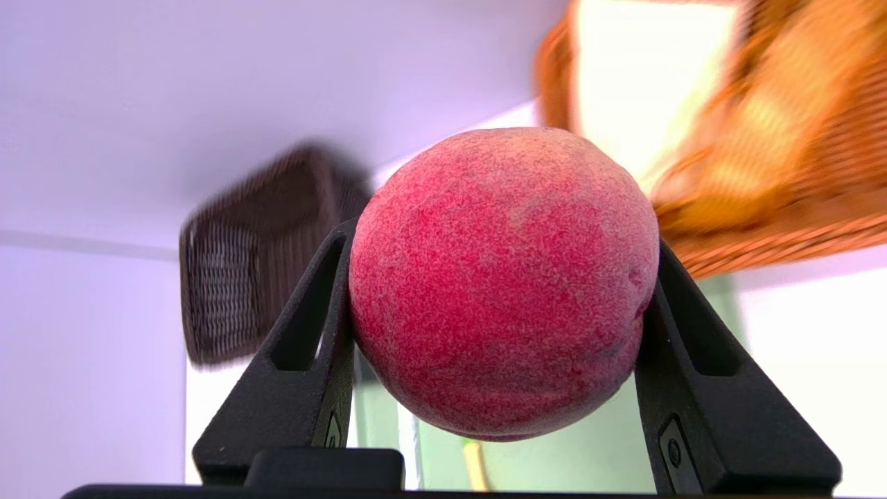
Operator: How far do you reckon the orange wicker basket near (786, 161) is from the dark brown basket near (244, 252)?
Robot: 0.618m
